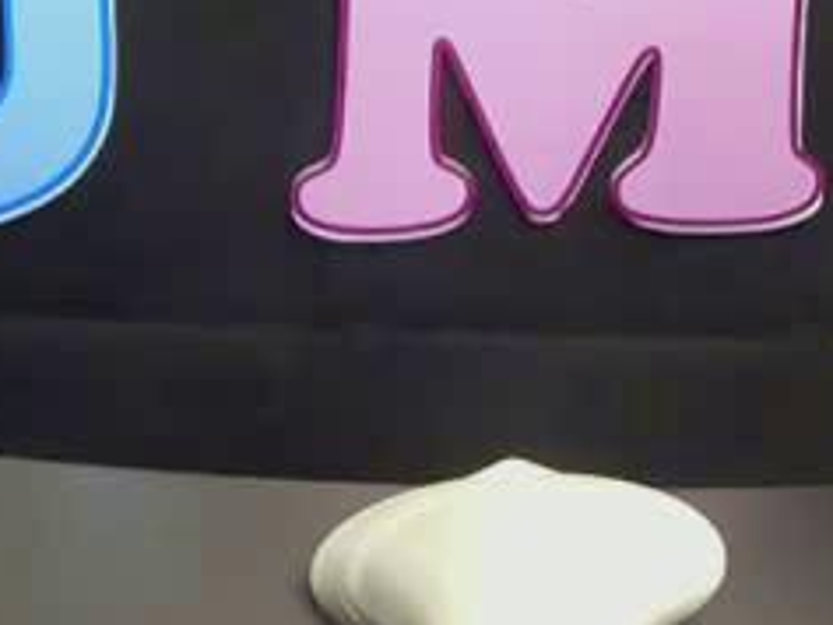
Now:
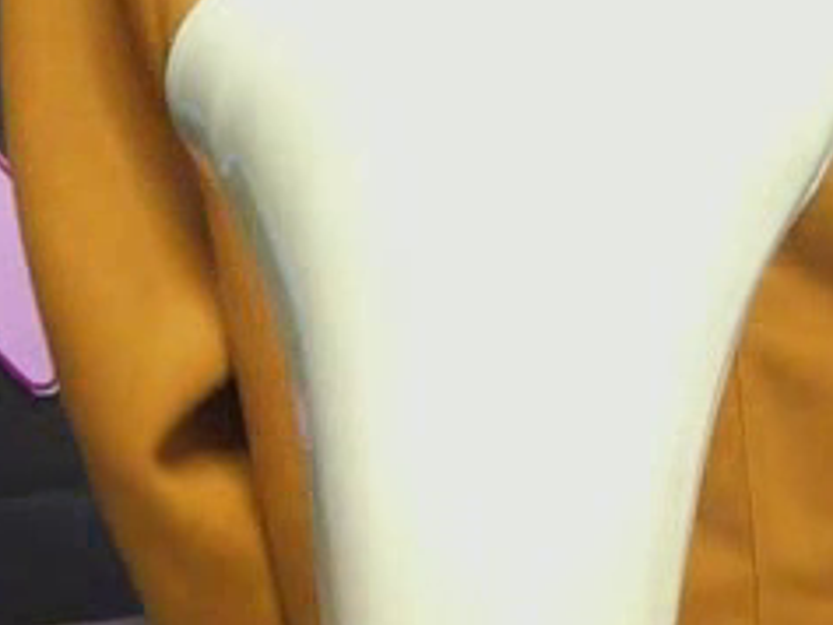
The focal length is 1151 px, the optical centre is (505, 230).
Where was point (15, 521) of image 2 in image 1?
[462, 360]
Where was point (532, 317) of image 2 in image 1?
out of view
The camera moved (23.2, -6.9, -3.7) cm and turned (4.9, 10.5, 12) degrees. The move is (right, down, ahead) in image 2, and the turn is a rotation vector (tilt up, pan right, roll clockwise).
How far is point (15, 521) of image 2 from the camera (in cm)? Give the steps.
In image 1: (462, 360)
Lens distortion: too large to triangulate
Estimated depth ≈ 79.6 cm
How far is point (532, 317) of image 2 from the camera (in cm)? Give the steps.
In image 1: out of view, so can't triangulate
Estimated depth ≈ 10.8 cm
